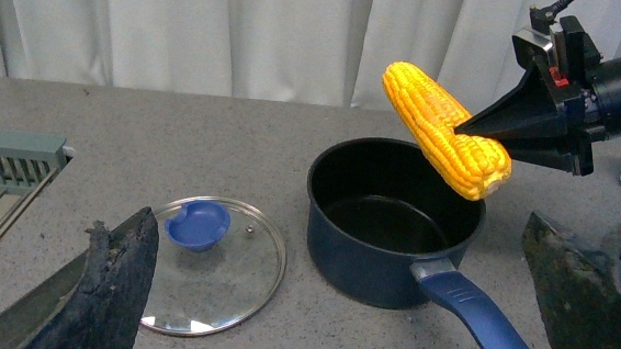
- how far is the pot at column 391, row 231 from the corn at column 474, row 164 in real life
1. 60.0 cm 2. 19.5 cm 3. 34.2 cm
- 2.
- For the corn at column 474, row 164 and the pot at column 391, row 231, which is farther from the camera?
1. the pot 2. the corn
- 1.
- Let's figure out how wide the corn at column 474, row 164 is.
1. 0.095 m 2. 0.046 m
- 2.
